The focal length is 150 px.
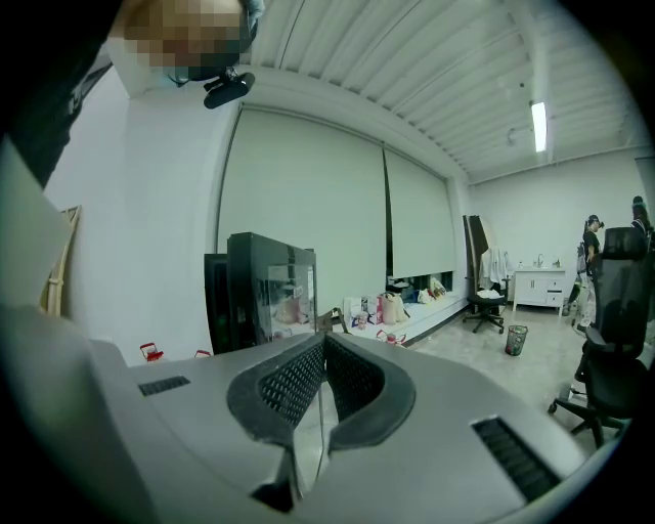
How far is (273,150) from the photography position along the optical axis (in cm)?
121.4

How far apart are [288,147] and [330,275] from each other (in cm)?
128.6

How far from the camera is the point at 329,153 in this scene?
1449mm

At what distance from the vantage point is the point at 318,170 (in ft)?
4.559

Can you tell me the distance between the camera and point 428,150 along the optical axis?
189.2 cm

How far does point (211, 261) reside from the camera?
1.430 feet

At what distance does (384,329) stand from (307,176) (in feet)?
5.241

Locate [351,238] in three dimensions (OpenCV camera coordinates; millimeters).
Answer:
(233, -192, 1491)

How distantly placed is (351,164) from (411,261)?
4.572 ft

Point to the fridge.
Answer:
[268, 292]

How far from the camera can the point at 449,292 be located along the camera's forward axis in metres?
2.280

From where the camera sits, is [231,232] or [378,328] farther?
[378,328]

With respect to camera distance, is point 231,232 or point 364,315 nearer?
point 231,232

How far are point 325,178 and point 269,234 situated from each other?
0.781m

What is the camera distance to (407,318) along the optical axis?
1.447m

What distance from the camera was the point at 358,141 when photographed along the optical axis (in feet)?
5.348

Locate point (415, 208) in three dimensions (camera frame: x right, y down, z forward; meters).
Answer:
(1.224, -0.707, 1.942)

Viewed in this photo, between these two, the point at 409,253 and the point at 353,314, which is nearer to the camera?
the point at 353,314
